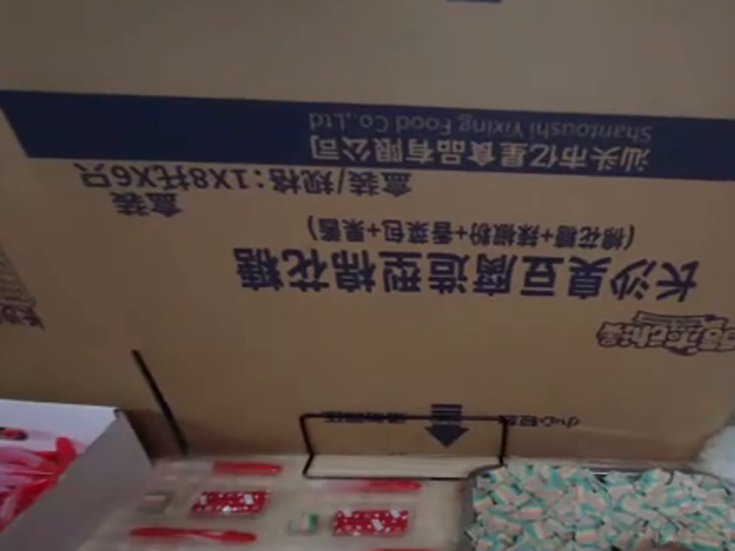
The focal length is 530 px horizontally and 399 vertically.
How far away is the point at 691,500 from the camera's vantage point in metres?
0.453

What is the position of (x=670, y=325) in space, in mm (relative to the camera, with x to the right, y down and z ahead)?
(290, 60, 463)

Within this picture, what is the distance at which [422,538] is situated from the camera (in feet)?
1.597

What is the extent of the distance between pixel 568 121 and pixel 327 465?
524 millimetres

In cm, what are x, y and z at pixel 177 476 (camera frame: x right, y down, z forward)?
(-22.1, 31.5, 62.9)

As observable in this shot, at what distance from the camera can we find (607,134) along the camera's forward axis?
400 millimetres

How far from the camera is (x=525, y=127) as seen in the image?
1.341ft

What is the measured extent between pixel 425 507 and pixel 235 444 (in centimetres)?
26.4

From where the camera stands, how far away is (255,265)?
0.506m

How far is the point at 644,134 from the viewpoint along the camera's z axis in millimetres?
394

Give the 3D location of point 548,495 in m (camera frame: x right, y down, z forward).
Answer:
(0.180, 0.294, 0.468)

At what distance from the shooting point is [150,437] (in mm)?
635

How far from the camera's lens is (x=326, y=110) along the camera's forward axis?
430 mm

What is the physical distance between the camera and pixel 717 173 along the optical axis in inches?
15.62
